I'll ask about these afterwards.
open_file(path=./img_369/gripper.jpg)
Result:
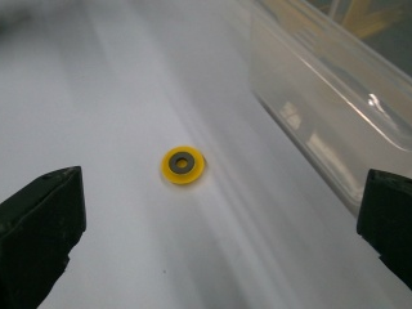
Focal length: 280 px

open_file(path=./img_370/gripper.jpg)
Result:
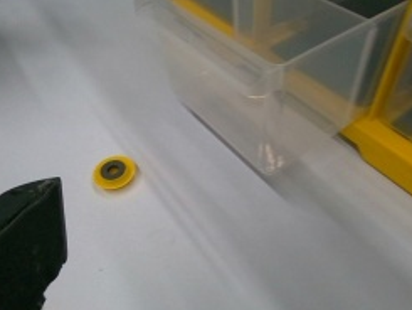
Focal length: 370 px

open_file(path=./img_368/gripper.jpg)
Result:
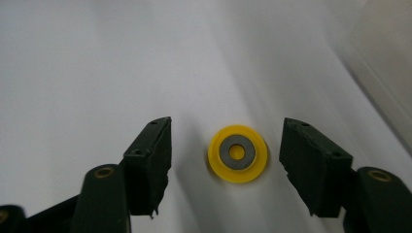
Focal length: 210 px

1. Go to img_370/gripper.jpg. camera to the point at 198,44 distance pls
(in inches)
The depth is 7.4 inches.
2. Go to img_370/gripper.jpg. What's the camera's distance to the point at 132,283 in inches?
Looks like 8.0 inches.
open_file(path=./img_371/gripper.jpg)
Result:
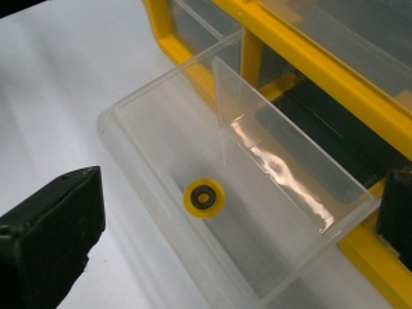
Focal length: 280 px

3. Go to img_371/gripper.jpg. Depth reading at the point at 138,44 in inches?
Looks like 12.6 inches.
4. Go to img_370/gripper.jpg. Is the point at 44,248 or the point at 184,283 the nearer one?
The point at 44,248, it seems.
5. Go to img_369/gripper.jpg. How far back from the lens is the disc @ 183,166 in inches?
I'd say 7.6 inches.
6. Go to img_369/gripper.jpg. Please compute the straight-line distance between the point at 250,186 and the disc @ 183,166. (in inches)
Best guess: 1.9 inches.
